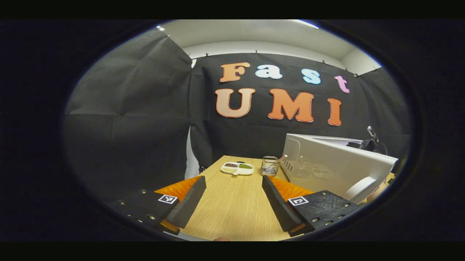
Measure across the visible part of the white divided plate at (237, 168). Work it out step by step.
Real size ≈ 17.4 cm
Edges: (220, 168), (254, 169)
Apparent size = √((254 - 220)² + (169 - 168)²) = 34 px
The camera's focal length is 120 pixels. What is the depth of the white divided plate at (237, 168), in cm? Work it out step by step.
Distance = focal length × real size / apparent size = 120 × 17.4 / 34 = 61.4 cm
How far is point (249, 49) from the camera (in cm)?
98.3
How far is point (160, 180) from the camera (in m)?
0.67
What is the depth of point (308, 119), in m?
0.76
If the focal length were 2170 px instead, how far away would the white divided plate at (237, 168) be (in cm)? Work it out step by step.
Distance = focal length × real size / apparent size = 2170 × 17.4 / 34 = 1110.5 cm
